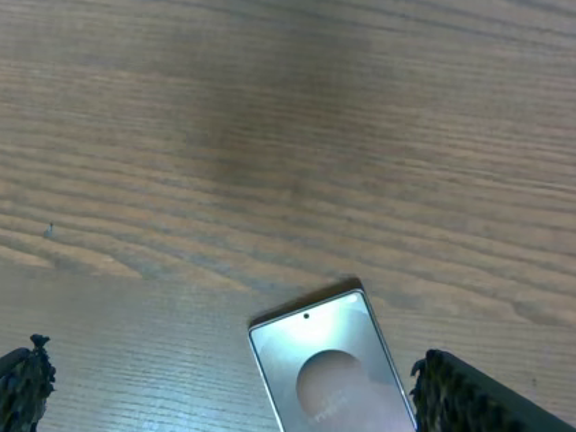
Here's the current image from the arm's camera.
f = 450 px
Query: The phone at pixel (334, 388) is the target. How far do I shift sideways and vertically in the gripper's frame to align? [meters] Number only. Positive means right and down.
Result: 0.063, 0.140
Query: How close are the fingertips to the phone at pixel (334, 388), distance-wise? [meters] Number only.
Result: 0.199
